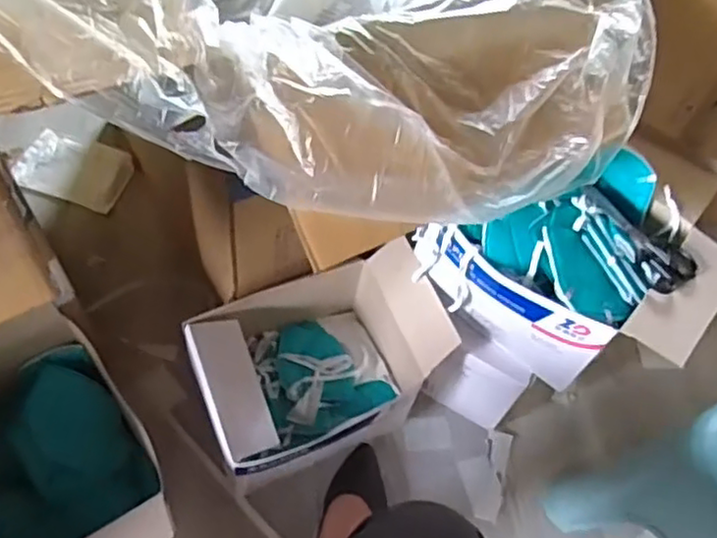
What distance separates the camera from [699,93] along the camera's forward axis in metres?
1.014

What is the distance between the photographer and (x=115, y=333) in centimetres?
106.0

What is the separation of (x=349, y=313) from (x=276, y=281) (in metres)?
0.163

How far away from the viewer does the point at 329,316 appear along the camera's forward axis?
103.3 cm

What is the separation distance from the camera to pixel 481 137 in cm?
64.6

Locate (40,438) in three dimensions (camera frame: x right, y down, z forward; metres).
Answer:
(-0.410, 0.218, 0.871)

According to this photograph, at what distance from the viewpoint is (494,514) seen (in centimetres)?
95.3

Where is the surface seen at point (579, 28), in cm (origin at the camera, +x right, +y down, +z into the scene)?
(22.7, -24.8, 69.6)

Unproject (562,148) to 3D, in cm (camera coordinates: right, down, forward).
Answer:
(19.9, -11.8, 66.1)

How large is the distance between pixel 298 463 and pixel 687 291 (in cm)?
54.2

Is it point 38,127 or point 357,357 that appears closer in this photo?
point 357,357

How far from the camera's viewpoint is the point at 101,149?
3.940ft

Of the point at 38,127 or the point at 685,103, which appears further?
the point at 38,127

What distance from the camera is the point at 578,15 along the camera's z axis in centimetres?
69.9

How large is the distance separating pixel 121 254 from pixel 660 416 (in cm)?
91.2

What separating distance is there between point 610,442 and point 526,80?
0.623 m

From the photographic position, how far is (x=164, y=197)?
1.148 m

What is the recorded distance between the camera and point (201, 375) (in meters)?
0.831

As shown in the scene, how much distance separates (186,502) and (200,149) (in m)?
0.564

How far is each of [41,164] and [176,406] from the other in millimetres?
504

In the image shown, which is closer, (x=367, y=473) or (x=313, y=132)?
(x=313, y=132)

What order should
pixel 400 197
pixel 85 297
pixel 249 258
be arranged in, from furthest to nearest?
pixel 85 297 → pixel 249 258 → pixel 400 197

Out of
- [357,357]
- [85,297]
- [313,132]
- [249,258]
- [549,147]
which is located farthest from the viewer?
[85,297]
